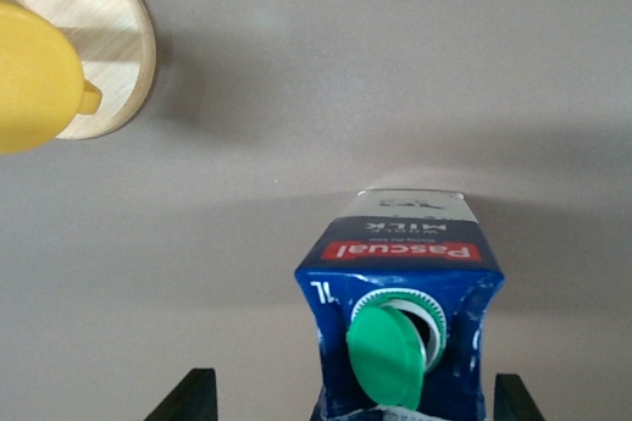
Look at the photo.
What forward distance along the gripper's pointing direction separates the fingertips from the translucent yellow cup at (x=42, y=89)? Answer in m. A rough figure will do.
Around 0.06 metres to go.

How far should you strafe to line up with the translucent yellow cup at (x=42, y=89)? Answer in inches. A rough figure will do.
Looks like 6 inches left.

